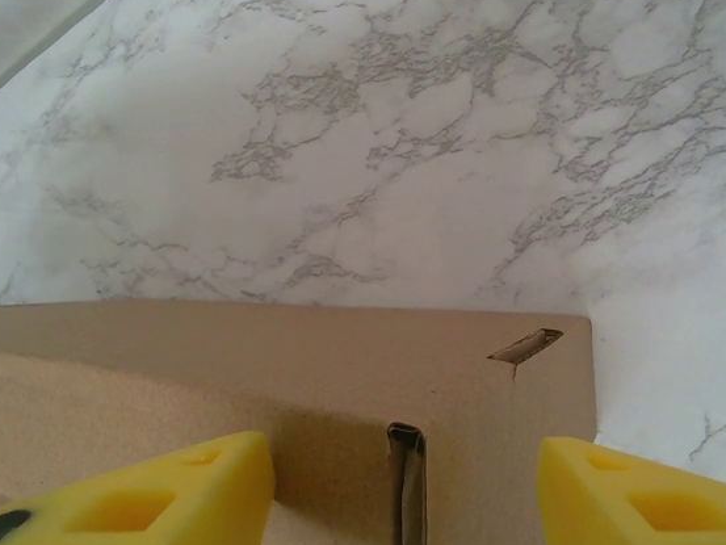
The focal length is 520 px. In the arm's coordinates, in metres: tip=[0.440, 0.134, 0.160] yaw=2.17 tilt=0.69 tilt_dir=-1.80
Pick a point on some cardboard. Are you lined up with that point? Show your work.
Cardboard: at (405, 420)
Spot straight below the gripper: (403, 459)
Offset right in the picture ≈ 0.005 m
Offset up in the picture ≈ 0.010 m
Picture right, in the arm's axes = (cos(yaw), sin(yaw)) = (cos(2.17), sin(2.17)) = (-0.564, 0.826)
Picture up, in the arm's axes = (-sin(yaw), cos(yaw)) = (-0.826, -0.564)
Move = offset right · picture right + offset up · picture up = 0.005 · (-0.564, 0.826) + 0.010 · (-0.826, -0.564) = (-0.011, -0.002) m
New position = tip + move = (0.440, 0.134) + (-0.011, -0.002) = (0.429, 0.132) m
Length of the move = √((-0.011)² + (-0.002)²) = 0.011 m
Lined up (within 0.02 m)? 0.011 < 0.02, so yes
